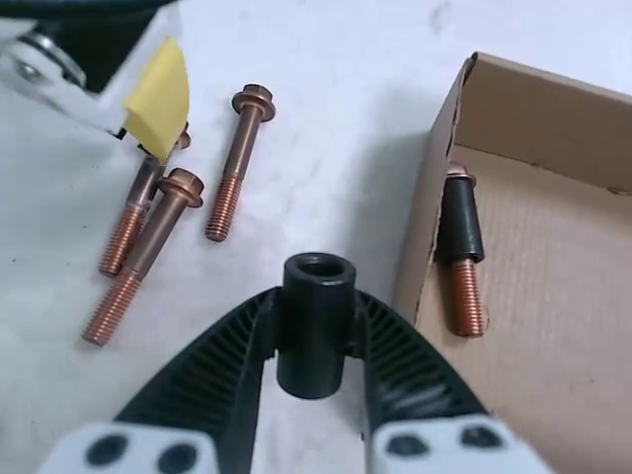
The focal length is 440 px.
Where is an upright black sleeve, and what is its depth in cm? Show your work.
Pixel: (316, 321)
Edge pixels: (311, 399), (323, 253)
Size in pixels = √((323 - 311)² + (399 - 253)²) = 146 px
Physical size ≈ 4.2 cm
Depth = focal length · physical size / size in pixels = 440 · 4.2 / 146 = 12.7 cm
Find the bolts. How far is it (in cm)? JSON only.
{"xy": [235, 163], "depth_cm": 20.2}
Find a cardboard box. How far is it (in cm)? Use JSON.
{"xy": [533, 109], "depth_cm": 19.2}
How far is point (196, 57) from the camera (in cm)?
23.7
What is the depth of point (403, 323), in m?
0.113
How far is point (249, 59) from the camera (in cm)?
24.2
